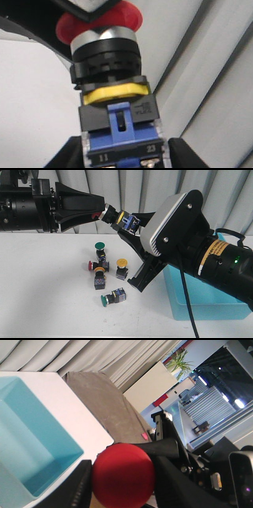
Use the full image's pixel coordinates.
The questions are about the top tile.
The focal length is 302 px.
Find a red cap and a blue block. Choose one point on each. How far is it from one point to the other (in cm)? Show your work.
Red cap: pixel (98, 23), depth ≈ 11.6 cm
Blue block: pixel (125, 153), depth ≈ 10.1 cm
Gap across the image ≈ 4.8 cm
Depth gap = 11.6 − 10.1 = 1.5 cm
Straight-line distance = √(gap across the image² + depth gap²) = √(4.8² + 1.5²) = 5.0 cm
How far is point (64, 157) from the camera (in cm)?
9.4
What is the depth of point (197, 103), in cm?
57.2
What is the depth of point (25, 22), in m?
0.174
